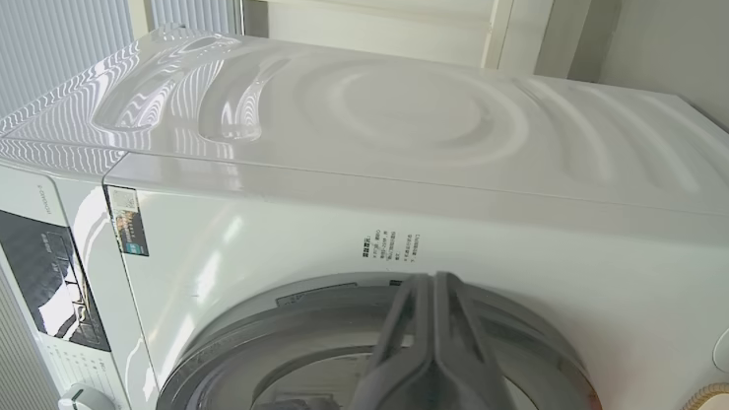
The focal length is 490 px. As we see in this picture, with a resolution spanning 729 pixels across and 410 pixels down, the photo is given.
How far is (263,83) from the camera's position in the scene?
60.3 centimetres

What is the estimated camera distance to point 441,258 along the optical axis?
40.7 centimetres

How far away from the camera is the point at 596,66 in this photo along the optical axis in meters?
1.01

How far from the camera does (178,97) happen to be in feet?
1.79

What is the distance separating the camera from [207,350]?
434 millimetres

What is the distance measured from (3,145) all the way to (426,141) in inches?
14.87

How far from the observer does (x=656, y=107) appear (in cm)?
63.4

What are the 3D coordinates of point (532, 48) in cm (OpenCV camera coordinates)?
(41.2, -38.8, 115.7)

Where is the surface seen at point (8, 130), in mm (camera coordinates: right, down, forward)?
(-320, -67, 459)

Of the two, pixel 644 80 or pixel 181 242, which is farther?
pixel 644 80

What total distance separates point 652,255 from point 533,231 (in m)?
0.11

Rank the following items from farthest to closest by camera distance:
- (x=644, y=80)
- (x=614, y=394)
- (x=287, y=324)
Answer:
(x=644, y=80) > (x=614, y=394) > (x=287, y=324)

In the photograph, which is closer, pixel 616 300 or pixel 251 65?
pixel 616 300

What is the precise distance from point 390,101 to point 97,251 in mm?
342

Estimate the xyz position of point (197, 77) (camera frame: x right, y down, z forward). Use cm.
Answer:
(-20.1, -15.4, 60.1)

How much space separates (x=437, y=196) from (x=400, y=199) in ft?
0.11

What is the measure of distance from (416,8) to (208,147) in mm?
844

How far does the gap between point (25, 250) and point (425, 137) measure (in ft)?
1.28

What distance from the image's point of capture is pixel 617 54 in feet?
3.13

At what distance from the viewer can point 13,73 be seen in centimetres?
133.8

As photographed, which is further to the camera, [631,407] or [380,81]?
[380,81]

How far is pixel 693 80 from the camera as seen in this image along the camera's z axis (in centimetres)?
70.5

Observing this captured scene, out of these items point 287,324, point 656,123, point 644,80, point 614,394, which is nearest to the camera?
point 287,324
